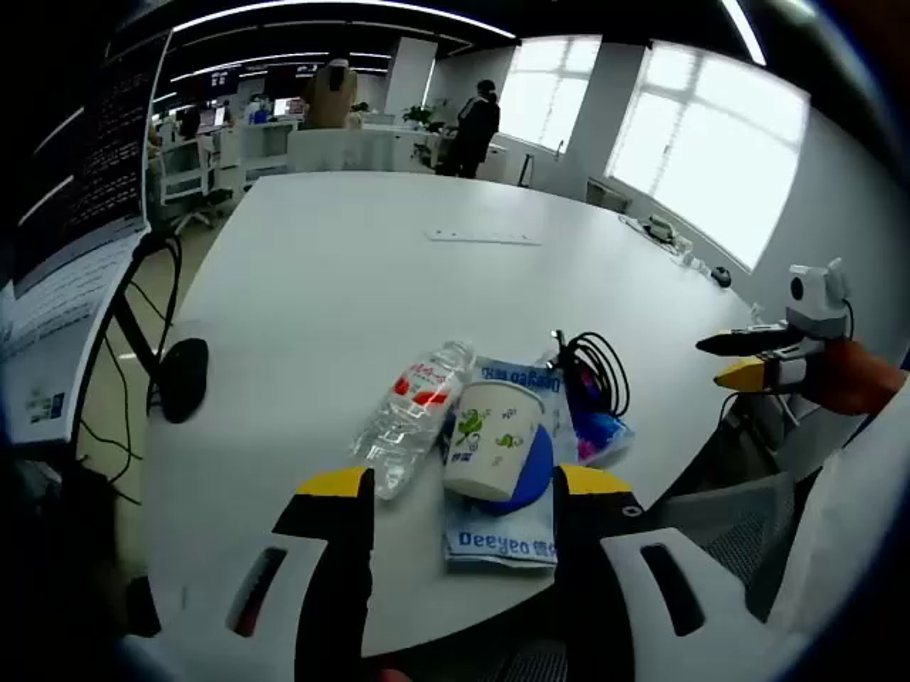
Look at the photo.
need width of the red label
Tell me briefly. -> Somewhere near 4 cm.
how far apart the red label at [428, 397] and the big white round bench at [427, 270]
Tell me briefly. -> About 29 cm apart.
Who is nearer to the camera, the big white round bench or the red label? Answer in a sentence. -> The red label sits closer.
